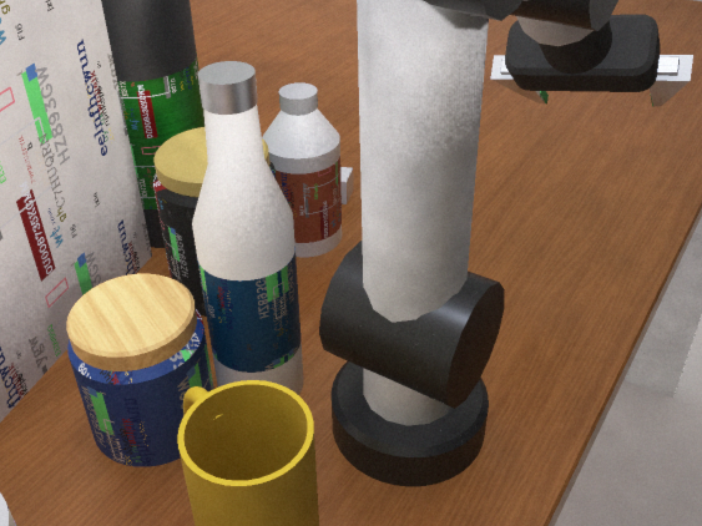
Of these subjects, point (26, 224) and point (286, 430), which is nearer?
point (286, 430)

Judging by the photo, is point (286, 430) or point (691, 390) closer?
point (286, 430)

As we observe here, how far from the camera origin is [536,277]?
638mm

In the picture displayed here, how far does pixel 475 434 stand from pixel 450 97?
0.722 feet

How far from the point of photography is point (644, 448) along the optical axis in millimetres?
1458

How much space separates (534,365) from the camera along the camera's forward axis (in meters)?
0.558

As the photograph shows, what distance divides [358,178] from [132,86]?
0.833ft

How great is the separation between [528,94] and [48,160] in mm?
392

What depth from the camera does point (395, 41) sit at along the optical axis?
12.72 inches

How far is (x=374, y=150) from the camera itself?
0.364 m

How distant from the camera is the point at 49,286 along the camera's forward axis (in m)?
0.539

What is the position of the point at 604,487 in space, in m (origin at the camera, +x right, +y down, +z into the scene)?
(0.444, 0.395, 1.389)

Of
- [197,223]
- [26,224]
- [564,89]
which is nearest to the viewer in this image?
[197,223]

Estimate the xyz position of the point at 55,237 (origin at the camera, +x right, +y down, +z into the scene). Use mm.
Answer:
(-204, -18, 535)

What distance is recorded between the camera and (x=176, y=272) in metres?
0.583

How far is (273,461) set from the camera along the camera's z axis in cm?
43.8

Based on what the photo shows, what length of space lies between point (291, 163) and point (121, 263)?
0.519 feet
